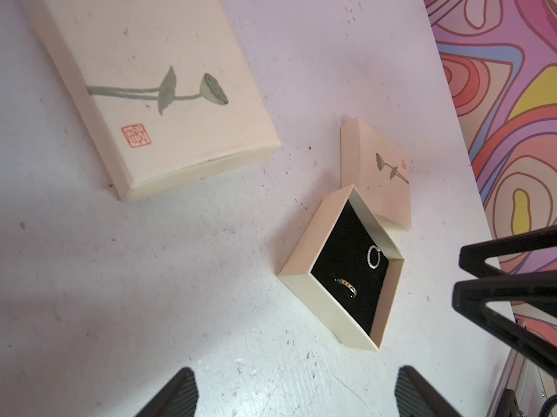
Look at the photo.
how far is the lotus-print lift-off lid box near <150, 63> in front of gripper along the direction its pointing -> ~3.0 in
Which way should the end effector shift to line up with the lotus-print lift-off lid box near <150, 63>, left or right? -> Left
